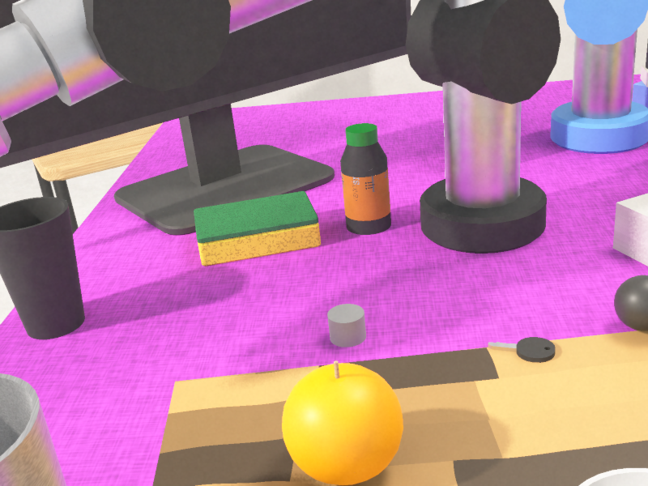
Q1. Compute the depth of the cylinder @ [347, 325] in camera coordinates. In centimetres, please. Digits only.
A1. 55.5

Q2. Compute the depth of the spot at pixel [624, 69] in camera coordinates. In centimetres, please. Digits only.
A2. 84.7

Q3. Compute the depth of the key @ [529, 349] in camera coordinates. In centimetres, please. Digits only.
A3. 53.1

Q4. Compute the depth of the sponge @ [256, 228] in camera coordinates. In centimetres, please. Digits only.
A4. 70.0

